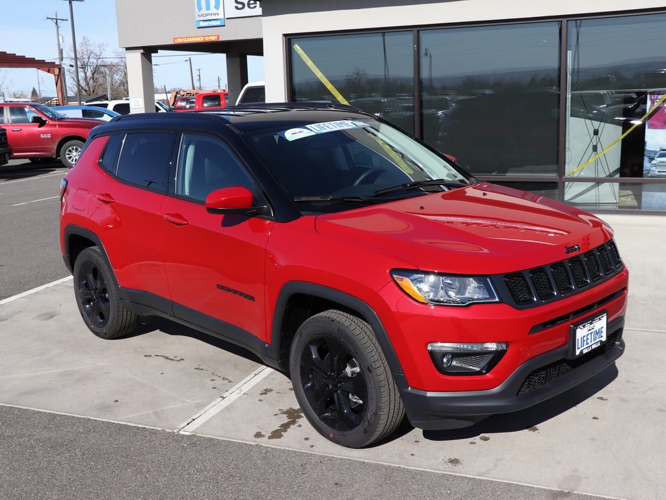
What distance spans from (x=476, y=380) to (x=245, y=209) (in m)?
1.59

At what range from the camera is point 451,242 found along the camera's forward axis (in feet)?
11.4

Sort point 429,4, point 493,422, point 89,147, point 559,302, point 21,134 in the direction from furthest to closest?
point 21,134 → point 429,4 → point 89,147 → point 493,422 → point 559,302

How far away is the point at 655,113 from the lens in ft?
31.0

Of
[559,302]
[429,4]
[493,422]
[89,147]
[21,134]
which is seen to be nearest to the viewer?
[559,302]

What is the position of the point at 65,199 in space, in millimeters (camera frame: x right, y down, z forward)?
(-2174, -407, 5863)

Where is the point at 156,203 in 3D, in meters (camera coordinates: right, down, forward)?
(-1.18, -0.31, 4.82)

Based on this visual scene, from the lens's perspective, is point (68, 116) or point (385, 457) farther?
point (68, 116)

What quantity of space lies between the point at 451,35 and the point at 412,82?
2.74 feet

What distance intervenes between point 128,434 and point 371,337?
158 cm

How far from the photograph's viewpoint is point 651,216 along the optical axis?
9.49 m

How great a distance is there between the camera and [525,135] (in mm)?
10016

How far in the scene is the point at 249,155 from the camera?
13.9 ft

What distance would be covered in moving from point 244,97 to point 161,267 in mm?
14038

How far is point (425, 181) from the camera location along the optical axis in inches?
183

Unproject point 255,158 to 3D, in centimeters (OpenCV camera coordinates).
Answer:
(-45, -54, 422)

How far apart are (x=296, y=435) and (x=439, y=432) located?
79 cm

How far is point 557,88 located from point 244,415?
726 cm

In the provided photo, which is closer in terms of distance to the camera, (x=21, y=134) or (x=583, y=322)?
(x=583, y=322)

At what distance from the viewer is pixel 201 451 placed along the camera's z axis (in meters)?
3.83

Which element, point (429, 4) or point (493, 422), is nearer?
point (493, 422)

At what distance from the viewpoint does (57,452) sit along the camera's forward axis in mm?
3883

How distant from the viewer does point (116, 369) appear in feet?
16.7
